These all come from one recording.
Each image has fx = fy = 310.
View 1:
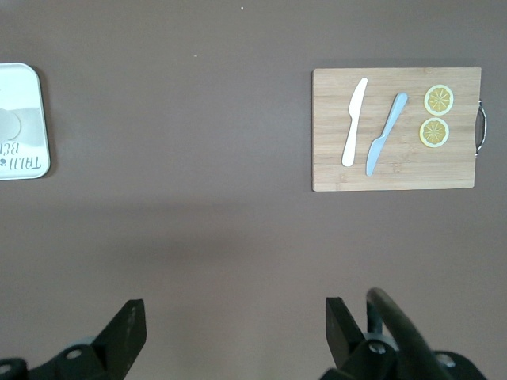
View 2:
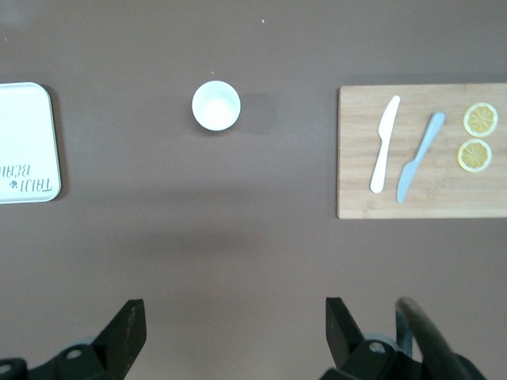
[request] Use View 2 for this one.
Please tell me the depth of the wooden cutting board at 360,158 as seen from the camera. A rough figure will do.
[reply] Looks like 0.55 meters.
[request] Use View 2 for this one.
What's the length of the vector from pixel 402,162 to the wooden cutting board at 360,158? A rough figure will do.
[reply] approx 0.08 meters
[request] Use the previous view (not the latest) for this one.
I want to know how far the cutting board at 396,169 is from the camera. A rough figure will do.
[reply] About 0.61 meters.
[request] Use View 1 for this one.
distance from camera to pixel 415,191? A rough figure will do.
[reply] Its depth is about 0.63 meters.
